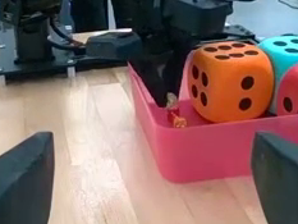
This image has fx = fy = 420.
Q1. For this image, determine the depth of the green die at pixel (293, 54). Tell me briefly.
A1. Close to 48.7 centimeters.

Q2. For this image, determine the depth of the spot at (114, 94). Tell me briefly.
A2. Close to 58.6 centimeters.

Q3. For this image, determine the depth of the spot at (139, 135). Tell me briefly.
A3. Close to 49.3 centimeters.

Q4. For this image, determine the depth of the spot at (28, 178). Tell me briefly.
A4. Close to 8.2 centimeters.

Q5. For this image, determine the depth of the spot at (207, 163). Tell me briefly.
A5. Close to 40.7 centimeters.

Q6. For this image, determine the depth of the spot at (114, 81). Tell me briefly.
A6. Close to 62.0 centimeters.

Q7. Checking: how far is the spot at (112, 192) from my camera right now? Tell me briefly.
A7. It's roughly 40.4 centimeters from the lens.

